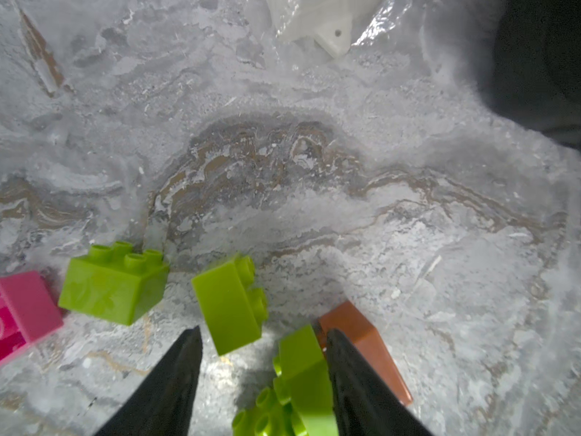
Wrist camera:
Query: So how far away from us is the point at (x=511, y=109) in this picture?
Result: 5.3 inches
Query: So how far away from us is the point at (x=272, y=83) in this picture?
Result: 5.3 inches
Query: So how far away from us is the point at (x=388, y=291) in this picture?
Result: 5.5 inches
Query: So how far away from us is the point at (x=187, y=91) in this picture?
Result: 5.1 inches
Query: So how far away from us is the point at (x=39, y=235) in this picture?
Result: 4.7 inches
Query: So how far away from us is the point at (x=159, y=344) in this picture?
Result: 5.0 inches
